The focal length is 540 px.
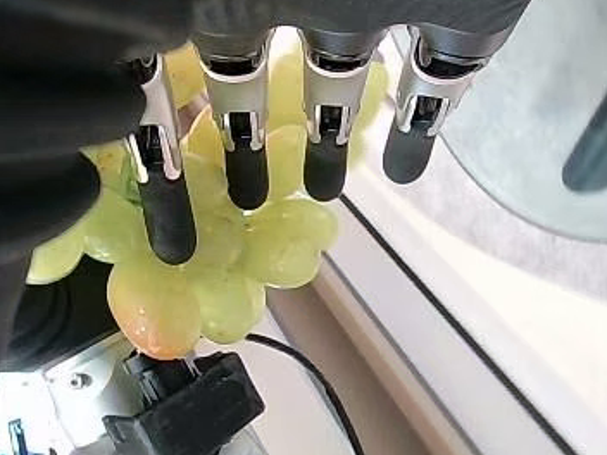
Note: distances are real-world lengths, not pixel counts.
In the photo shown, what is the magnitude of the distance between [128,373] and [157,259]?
52 millimetres

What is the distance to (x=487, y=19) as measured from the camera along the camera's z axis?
9.3cm

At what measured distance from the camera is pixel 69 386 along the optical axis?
15.9 cm

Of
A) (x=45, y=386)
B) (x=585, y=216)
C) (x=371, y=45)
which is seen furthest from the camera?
(x=585, y=216)

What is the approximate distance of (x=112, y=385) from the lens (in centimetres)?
16.5

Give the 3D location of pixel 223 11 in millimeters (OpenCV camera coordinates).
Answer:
(-12, -32, 89)

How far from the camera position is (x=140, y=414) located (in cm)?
16.4

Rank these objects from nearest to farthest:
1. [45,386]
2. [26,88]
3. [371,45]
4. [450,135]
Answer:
1. [26,88]
2. [371,45]
3. [45,386]
4. [450,135]

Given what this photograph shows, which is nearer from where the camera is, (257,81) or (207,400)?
(257,81)

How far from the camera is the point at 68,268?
5.78 inches

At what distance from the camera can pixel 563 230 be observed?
713mm

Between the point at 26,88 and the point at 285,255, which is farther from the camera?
the point at 285,255

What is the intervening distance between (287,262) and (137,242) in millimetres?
42

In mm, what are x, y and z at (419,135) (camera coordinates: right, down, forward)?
(32, -24, 154)

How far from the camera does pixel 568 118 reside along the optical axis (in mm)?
653

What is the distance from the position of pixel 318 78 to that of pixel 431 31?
45mm

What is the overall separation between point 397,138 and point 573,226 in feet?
2.054

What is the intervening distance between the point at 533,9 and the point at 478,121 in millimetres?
160

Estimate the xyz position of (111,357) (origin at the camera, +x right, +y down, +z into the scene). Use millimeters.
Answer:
(-61, 42, 167)

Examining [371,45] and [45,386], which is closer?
[371,45]

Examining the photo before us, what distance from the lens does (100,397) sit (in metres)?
0.163

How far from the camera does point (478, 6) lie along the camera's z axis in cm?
8.8
